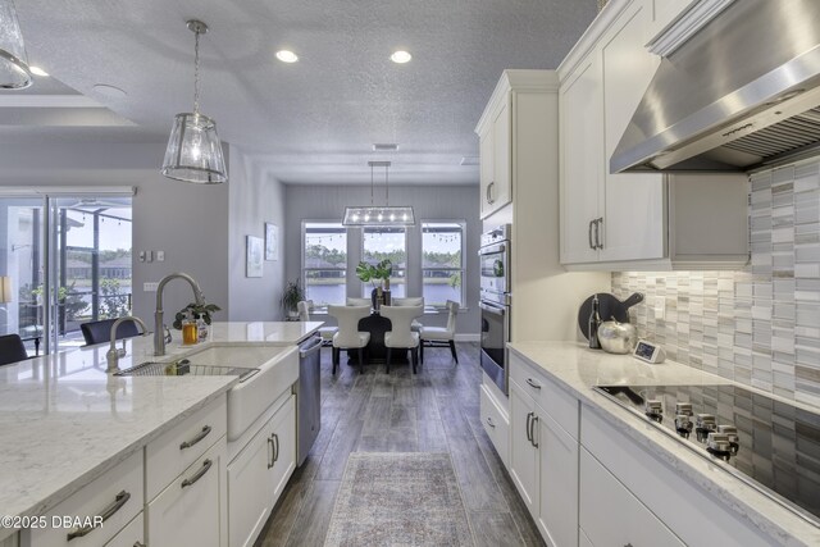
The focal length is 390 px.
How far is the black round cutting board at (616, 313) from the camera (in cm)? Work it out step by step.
Edges: (577, 322), (643, 295)
Real size: about 38.9 cm
Size in the image = sqrt((643 - 577)^2 + (322 - 295)^2) = 71 px
Distance from the camera = focal length * real size / size in the image = 390 * 38.9 / 71 = 213.7 cm
